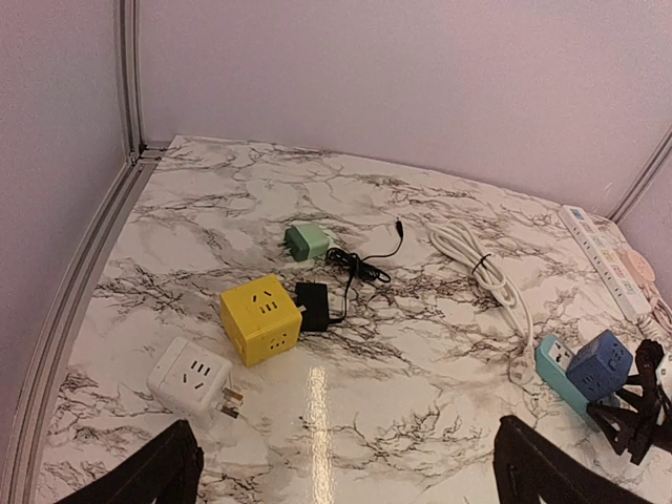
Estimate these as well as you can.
Input: Seen in the photo, is the blue cube at pixel (599, 370) positioned left or right of the black adapter at pixel (311, 294)?
[A] left
[B] right
Output: B
Input: Which side is the blue cube at pixel (599, 370) on compared to the green adapter at pixel (307, 240) in the image, right or left?
[A] right
[B] left
Output: A
Input: To bring the blue cube at pixel (599, 370) to the yellow cube socket, should the robot move it toward the left or the right side of the image?
[A] left
[B] right
Output: A
Input: Would the green adapter at pixel (307, 240) be narrow enough for fingers opened to 0.1 m?
[A] Yes
[B] No
Output: A
Input: What vertical direction in the picture is the black adapter at pixel (311, 294) from the blue cube at pixel (599, 370), up or down?
[A] up
[B] down
Output: A
